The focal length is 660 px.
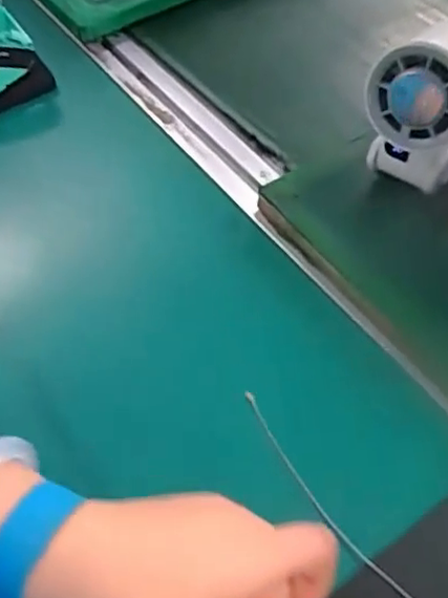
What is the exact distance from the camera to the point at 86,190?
0.490 m

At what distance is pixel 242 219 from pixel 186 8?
0.277 metres

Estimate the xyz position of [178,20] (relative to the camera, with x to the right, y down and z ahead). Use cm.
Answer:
(-4.2, -25.7, 59.6)

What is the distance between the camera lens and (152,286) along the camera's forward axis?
47.3cm

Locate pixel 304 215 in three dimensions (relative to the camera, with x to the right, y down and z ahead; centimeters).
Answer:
(5.2, -5.4, 42.4)

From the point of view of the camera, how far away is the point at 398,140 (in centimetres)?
38.4

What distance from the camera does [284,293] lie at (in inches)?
16.81

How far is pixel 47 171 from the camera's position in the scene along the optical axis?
0.498 metres

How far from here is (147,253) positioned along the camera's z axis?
475 mm

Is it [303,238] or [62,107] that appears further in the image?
[62,107]

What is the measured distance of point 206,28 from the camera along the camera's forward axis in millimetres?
607

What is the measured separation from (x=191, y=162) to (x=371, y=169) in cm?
13.1

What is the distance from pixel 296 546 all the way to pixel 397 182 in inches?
9.73

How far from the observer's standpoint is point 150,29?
0.584 metres

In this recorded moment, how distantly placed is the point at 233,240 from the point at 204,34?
0.857ft

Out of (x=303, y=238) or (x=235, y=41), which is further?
(x=235, y=41)

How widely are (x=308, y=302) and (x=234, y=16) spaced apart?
33.7 centimetres

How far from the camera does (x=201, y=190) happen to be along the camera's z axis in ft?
1.507

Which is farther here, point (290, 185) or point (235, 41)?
point (235, 41)

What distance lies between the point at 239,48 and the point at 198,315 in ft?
0.949

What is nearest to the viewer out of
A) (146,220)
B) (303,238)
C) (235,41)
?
(303,238)

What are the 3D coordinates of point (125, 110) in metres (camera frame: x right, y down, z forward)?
(-0.077, -0.148, 0.508)

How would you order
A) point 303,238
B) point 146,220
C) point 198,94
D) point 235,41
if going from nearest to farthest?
point 303,238, point 146,220, point 198,94, point 235,41
